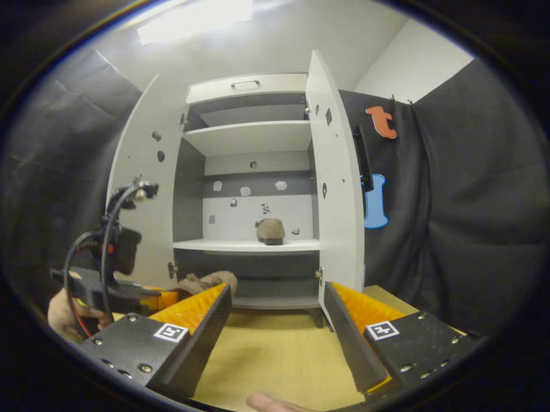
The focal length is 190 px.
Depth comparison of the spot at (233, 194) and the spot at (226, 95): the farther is the spot at (233, 194).
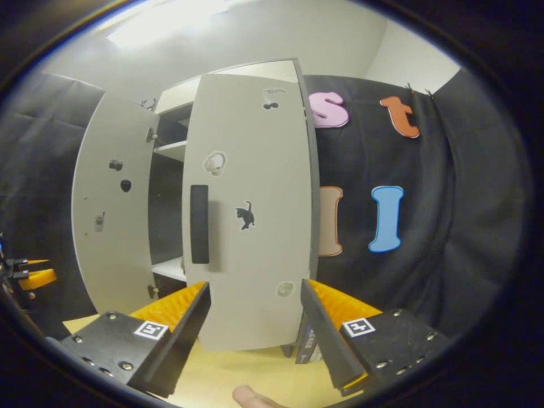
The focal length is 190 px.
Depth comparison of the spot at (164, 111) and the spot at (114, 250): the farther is the spot at (164, 111).
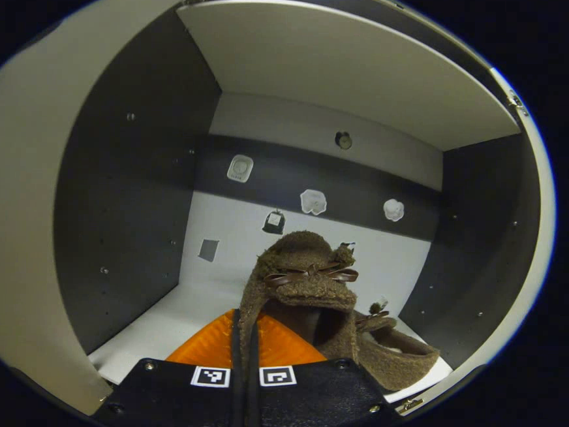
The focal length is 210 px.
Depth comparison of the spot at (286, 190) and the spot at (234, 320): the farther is the spot at (286, 190).
